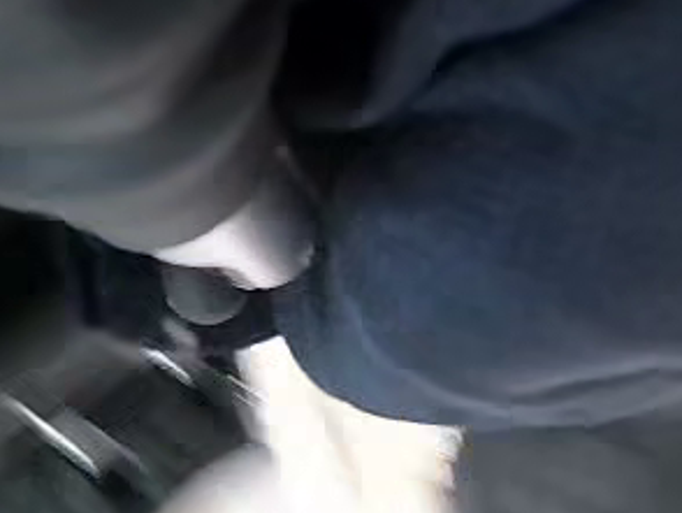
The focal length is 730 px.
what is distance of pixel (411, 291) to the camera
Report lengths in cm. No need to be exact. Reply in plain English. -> Seen from the camera, pixel (411, 291) lies at a depth of 11 centimetres.
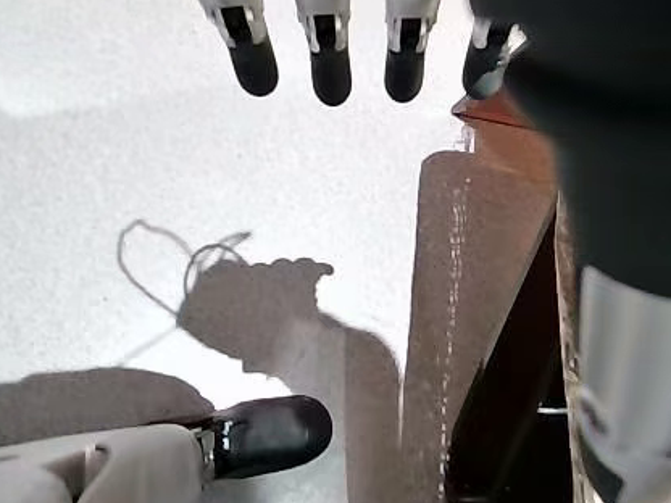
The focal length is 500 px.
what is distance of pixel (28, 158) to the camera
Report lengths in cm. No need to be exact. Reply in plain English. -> Seen from the camera, pixel (28, 158) lies at a depth of 53 centimetres.
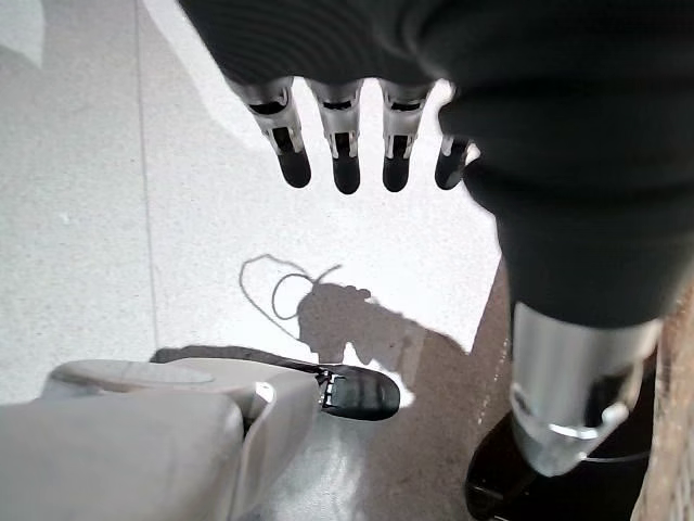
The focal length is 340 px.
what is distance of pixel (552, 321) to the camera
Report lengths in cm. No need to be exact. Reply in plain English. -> Seen from the camera, pixel (552, 321) lies at a depth of 7 centimetres.
